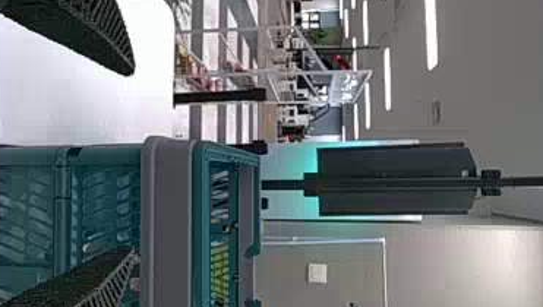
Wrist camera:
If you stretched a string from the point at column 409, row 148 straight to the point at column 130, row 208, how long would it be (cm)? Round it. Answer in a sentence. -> The distance of the point at column 409, row 148 from the point at column 130, row 208 is about 151 cm.
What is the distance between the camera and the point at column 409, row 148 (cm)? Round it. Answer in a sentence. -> The z-distance from the camera to the point at column 409, row 148 is 156 cm.
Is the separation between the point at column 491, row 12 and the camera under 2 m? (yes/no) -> No
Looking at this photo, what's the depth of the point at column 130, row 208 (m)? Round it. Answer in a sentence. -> In this image, the depth of the point at column 130, row 208 is roughly 0.29 m.
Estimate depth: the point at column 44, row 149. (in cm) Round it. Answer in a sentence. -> The point at column 44, row 149 sits 28 cm from the camera.
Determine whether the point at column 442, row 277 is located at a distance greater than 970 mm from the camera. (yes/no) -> Yes
